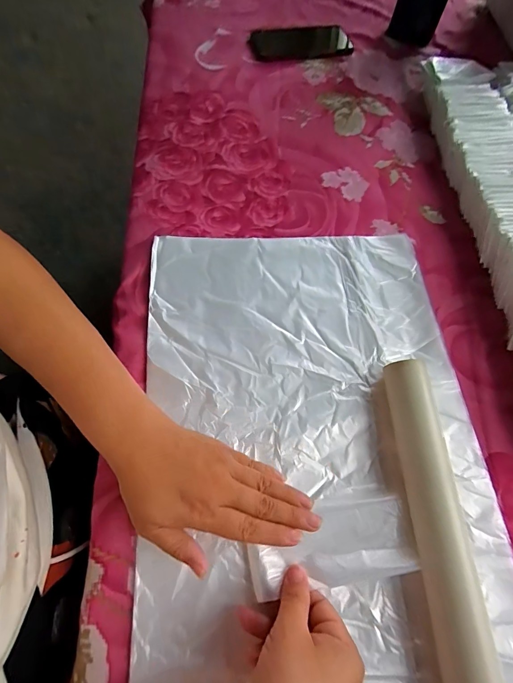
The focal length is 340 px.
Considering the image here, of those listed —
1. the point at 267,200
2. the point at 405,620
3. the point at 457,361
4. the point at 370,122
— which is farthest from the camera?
the point at 370,122

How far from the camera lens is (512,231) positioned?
37.6 cm

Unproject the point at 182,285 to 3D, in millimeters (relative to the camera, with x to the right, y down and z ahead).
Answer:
(-81, -61, 372)

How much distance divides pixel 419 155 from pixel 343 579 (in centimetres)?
51.7

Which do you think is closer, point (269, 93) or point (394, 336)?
point (394, 336)

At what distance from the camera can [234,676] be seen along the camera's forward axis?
9.49 inches

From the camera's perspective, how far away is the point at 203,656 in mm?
246

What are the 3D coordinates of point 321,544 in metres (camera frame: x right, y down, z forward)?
(0.052, 0.164, 0.274)

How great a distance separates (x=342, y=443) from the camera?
1.035ft

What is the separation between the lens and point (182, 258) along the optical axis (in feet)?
1.27

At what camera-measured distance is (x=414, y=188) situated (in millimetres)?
455

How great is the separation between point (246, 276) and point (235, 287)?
1.9 cm

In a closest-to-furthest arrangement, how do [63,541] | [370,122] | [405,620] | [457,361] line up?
[405,620] → [63,541] → [457,361] → [370,122]

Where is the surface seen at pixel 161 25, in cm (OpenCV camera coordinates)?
(-14.7, -48.9, 52.5)

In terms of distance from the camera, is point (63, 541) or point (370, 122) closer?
point (63, 541)

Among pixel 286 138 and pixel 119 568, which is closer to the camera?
pixel 119 568

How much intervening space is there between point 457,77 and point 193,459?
61.0 centimetres

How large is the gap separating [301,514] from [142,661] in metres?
0.15

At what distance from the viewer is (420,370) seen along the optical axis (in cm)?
30.1

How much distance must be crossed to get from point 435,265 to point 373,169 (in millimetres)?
163

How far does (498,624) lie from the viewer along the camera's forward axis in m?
0.27

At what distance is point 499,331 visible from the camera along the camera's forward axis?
0.37 metres

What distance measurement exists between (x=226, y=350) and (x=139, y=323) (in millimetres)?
97
